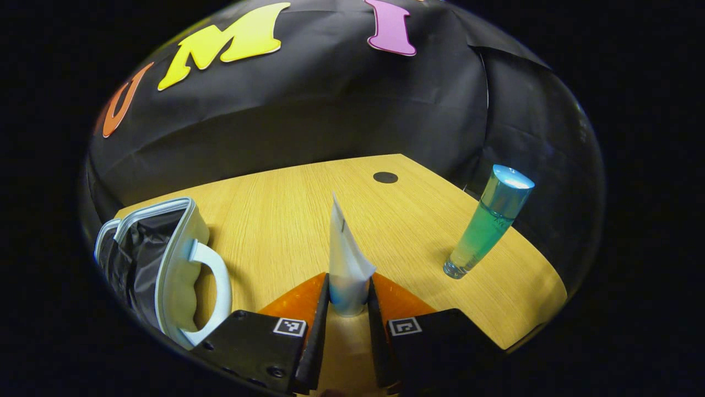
Of the bench at pixel <286, 220> and the pale handle at pixel <224, 286>, the shallower in depth is the pale handle.
From the viewpoint of this photo, the white tube at pixel <345, 259> is 0.105 m away.
In camera coordinates, the blue-green bottle at pixel <487, 224> has a depth of 0.104 m.
